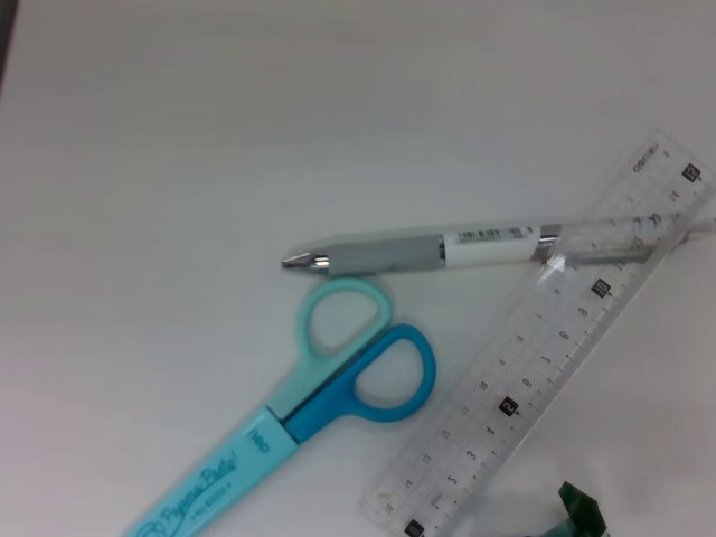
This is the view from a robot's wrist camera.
Point 302,83 and point 38,309: distance? Measure in centimeters.
=> Roughly 12.4 cm.
How far into the scene is point 611,331, counting from the camera? Measure in centimeters.
=> Roughly 23.7 cm.
Could you check if point 302,83 is closer to the camera than 60 cm?
=> Yep.
the depth at point 524,213? Measure in centimeters.
=> Roughly 24.5 cm.
